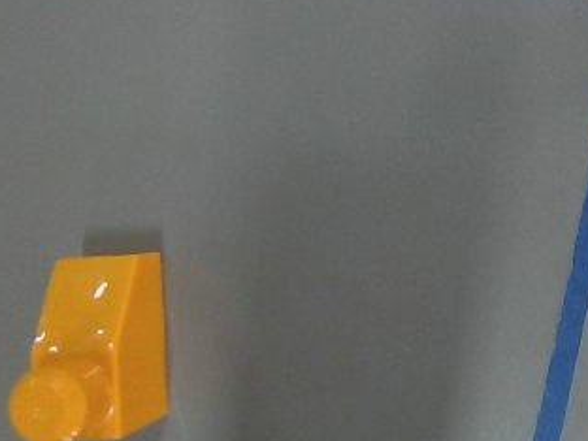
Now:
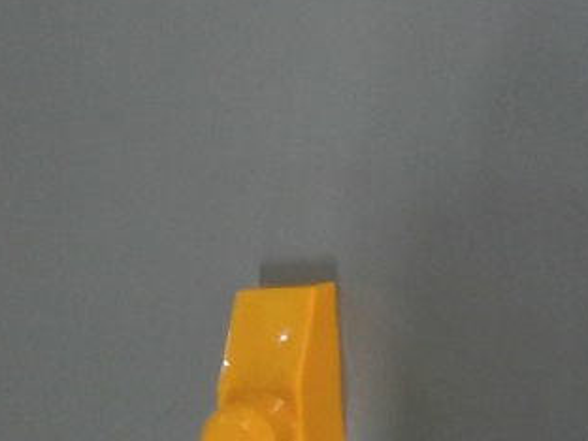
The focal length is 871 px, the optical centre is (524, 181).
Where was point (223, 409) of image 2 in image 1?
[35, 372]
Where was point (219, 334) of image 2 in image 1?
[41, 304]
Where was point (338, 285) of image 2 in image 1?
[163, 255]
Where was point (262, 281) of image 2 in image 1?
[85, 250]
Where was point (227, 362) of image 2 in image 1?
[42, 327]
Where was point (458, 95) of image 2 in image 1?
[288, 69]
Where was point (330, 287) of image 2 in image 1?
[155, 256]
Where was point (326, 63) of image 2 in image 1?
[157, 35]
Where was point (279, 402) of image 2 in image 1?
[95, 367]
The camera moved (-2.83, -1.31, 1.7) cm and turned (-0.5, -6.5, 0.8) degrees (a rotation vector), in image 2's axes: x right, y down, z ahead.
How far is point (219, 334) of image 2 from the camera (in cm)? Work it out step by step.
Match in image 1: (41, 304)
Lens distortion: small
Corrected for the turn = (41, 304) rotated by (0.5, 6.5, -0.8) degrees = (165, 296)
Disparity in x = 165 - 219 = -54 px
Pixels from centre = 165 - 524 = -359 px
Depth = (focal length · move right - pixels from centre · move ahead) / disparity = (871 · (-2.83) - (-359) · 1.7) / (-54) = (-2464.93 - (-610.3)) / (-54) = -1854.63 / (-54) = 34.3 cm
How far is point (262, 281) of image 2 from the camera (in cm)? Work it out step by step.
Match in image 1: (85, 250)
Lens distortion: small
Corrected for the turn = (85, 250) rotated by (0.5, 6.5, -0.8) degrees = (204, 244)
Disparity in x = 204 - 262 = -58 px
Pixels from centre = 204 - 524 = -320 px
Depth = (focal length · move right - pixels from centre · move ahead) / disparity = (871 · (-2.83) - (-320) · 1.7) / (-58) = (-2464.93 - (-544)) / (-58) = -1920.93 / (-58) = 33.1 cm
